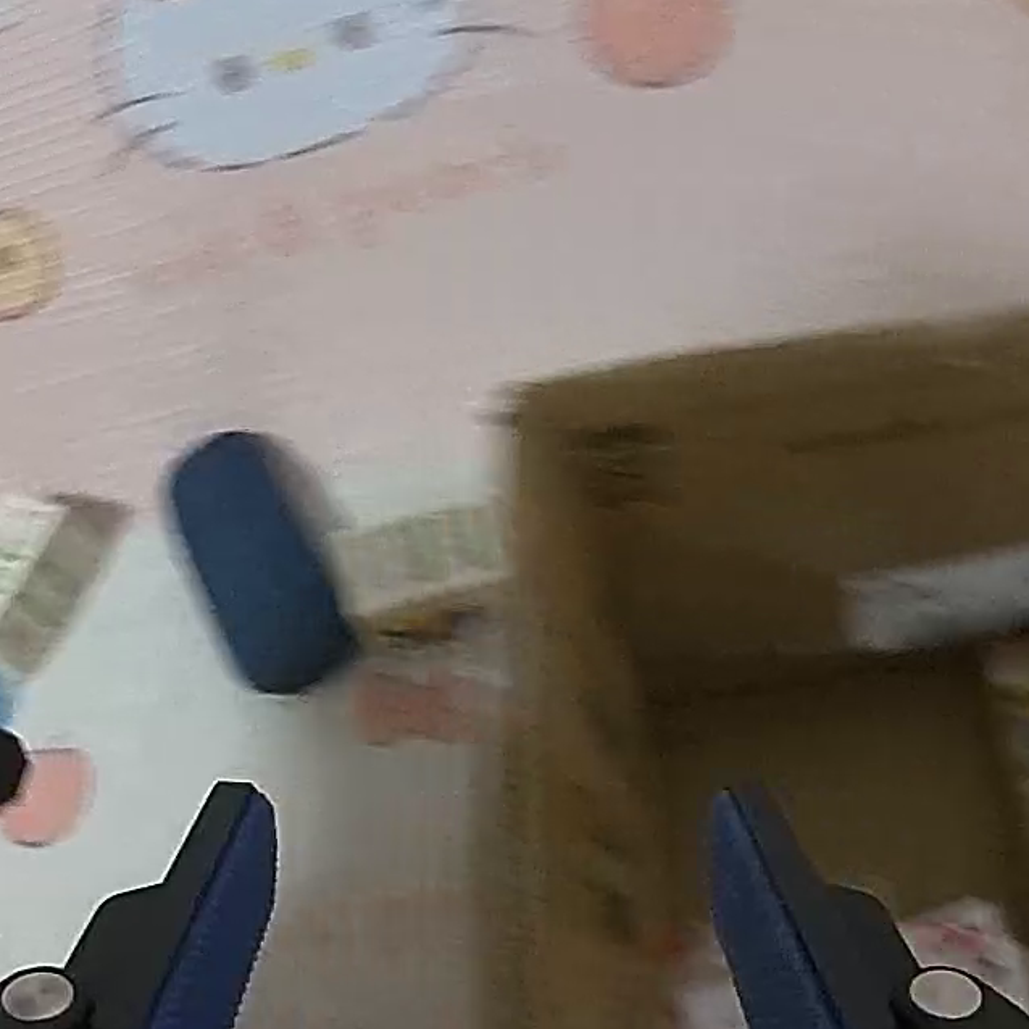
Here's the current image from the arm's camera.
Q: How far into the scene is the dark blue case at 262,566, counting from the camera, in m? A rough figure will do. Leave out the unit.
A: 0.48
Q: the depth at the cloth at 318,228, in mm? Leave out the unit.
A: 476
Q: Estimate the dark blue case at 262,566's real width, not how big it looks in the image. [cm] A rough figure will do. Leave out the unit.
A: 6
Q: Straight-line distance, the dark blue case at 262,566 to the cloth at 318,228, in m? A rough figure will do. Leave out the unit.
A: 0.17
